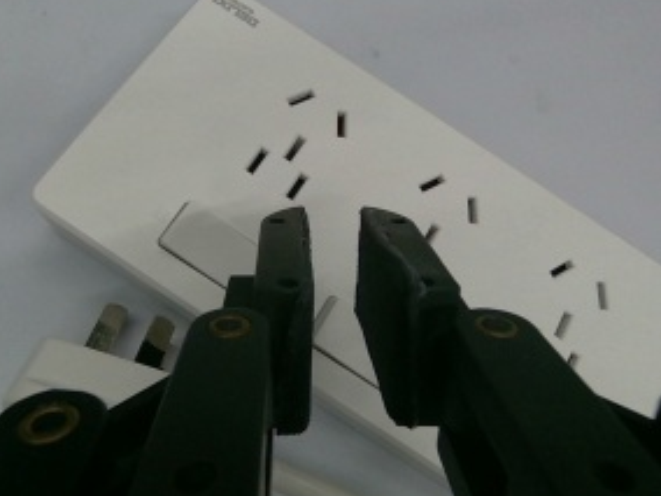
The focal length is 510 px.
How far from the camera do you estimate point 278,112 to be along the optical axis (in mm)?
139

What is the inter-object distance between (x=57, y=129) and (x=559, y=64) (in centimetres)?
18.0

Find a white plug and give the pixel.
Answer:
[94,341]

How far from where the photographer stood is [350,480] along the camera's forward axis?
0.143 metres

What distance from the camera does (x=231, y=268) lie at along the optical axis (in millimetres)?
124

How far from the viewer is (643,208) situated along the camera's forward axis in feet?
0.615

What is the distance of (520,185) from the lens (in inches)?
5.89

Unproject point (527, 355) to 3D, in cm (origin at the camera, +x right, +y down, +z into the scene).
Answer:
(2.5, 1.4, 6.7)

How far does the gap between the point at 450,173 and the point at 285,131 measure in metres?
0.048

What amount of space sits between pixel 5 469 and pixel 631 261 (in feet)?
0.520

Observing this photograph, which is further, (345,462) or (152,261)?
(345,462)

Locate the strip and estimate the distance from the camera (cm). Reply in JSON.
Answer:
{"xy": [455, 143], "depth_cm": 14.8}

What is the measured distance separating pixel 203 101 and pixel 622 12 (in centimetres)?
17.7

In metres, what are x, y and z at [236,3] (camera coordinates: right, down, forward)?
(-0.028, -0.071, 0.145)

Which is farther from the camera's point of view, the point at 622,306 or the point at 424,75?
the point at 424,75

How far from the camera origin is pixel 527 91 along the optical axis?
7.46 inches

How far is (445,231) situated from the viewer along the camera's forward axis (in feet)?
0.462

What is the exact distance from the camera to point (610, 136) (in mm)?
193

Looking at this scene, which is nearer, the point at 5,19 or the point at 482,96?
the point at 5,19
